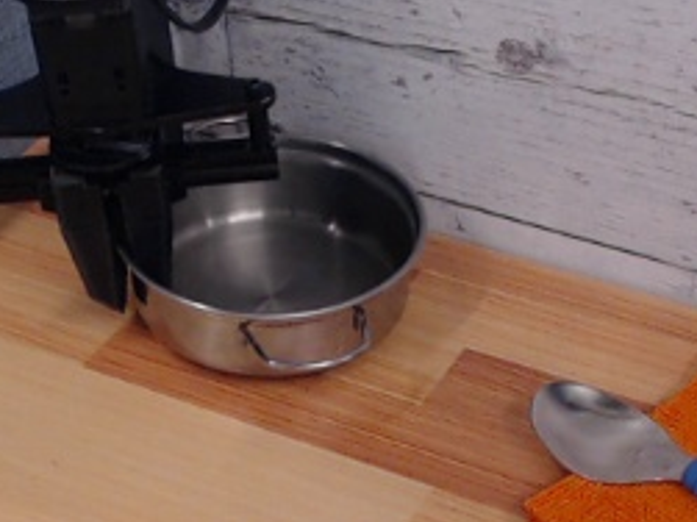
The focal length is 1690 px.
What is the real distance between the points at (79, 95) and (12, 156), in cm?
4.0
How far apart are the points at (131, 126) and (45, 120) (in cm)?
2.5
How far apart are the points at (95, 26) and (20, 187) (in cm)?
6.3
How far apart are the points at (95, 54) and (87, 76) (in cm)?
0.8
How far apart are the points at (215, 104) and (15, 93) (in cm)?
6.1
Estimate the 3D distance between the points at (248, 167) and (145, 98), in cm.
3.7
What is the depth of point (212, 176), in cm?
52.0
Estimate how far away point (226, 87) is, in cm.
50.9
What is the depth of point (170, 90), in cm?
50.8
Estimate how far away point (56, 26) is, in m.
0.47
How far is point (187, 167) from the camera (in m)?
0.52
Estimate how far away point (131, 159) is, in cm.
51.4
